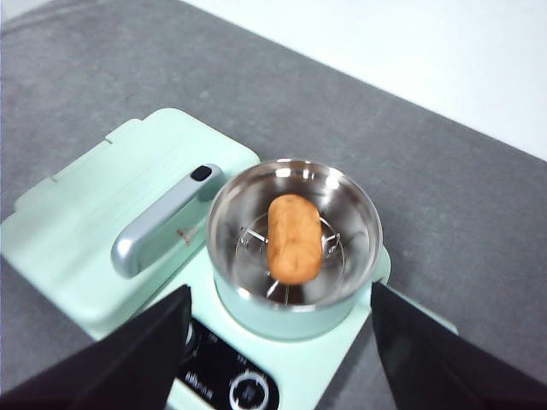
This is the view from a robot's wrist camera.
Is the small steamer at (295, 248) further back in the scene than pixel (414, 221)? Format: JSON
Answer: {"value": false}
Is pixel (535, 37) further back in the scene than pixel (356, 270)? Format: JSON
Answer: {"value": true}
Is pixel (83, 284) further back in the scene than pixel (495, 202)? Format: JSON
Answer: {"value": false}
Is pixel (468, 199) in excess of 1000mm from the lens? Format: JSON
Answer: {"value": false}
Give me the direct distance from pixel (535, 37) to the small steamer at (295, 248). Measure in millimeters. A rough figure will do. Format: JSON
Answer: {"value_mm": 454}
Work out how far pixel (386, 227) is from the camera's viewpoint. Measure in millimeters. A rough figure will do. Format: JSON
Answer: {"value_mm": 511}
